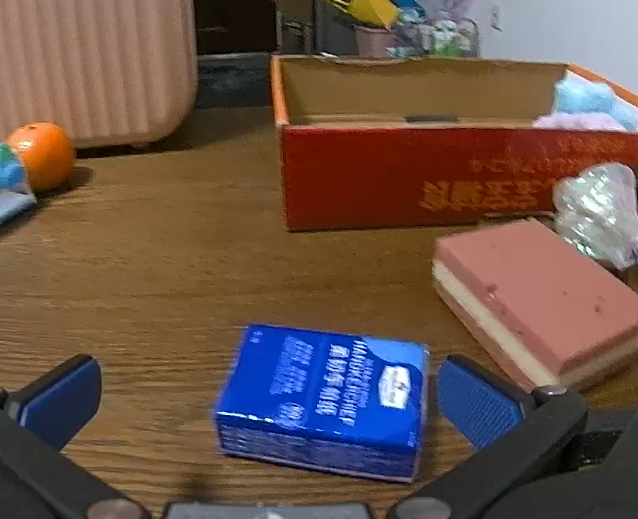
Where along the depth axis is the surface at (455, 456), counting from the camera?
1) 91 millimeters
2) 194 millimeters
3) 42 millimeters
4) 20 millimeters
2
the surface at (315, 401) vs the surface at (303, 25), which is further away
1) the surface at (303, 25)
2) the surface at (315, 401)
1
Checking: how far is the surface at (455, 456) from the surface at (235, 345)?
1) 183 millimeters
2) 292 millimeters
3) 115 millimeters
4) 72 millimeters
3
From the camera, how far is the surface at (24, 155)?
1) 363 millimeters
2) 2075 millimeters
3) 1161 millimeters
4) 650 millimeters
1
Along the viewing direction, how far away is the surface at (198, 384)?
1) 497 millimeters
2) 227 millimeters
2
Could you estimate how far the surface at (543, 215) is from the camera?
1) 186 millimeters
2) 351 millimeters
3) 98 millimeters
2
